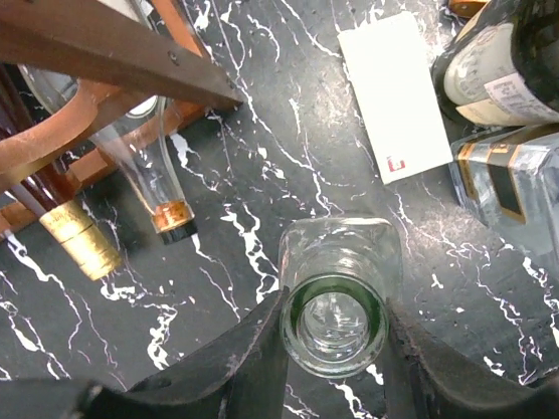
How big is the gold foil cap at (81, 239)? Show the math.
True size ≈ 6.2 cm
Edges: (55, 208), (109, 272)
Size in pixels = √((109 − 55)² + (272 − 208)²) = 84 px
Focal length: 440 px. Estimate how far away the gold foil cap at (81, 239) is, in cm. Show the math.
Distance from the camera = focal length × true size / size in pixels = 440 × 6.2 / 84 = 32.5 cm
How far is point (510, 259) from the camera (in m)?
0.376
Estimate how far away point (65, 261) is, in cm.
38.6
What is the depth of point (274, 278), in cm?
38.5
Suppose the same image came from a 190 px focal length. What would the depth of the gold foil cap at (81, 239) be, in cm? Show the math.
Distance from the camera = focal length × true size / size in pixels = 190 × 6.2 / 84 = 14.0 cm
